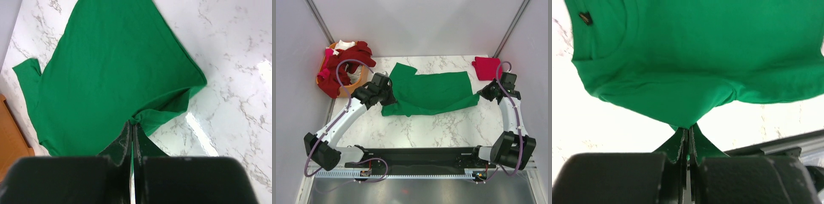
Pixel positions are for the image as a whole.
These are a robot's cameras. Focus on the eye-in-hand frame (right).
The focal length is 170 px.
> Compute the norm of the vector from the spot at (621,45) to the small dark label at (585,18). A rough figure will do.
The straight-line distance between the spot at (621,45) and the small dark label at (585,18) is 0.06 meters.
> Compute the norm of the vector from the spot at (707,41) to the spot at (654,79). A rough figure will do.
The straight-line distance between the spot at (707,41) and the spot at (654,79) is 0.13 meters.
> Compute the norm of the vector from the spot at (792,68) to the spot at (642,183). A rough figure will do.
The straight-line distance between the spot at (792,68) and the spot at (642,183) is 0.45 meters.
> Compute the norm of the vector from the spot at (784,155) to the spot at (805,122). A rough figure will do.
The straight-line distance between the spot at (784,155) and the spot at (805,122) is 0.13 meters.
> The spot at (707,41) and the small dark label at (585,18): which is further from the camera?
Ranking the spot at (707,41) and the small dark label at (585,18) by depth, the farther comes out as the spot at (707,41).
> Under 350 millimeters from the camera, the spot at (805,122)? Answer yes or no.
No.
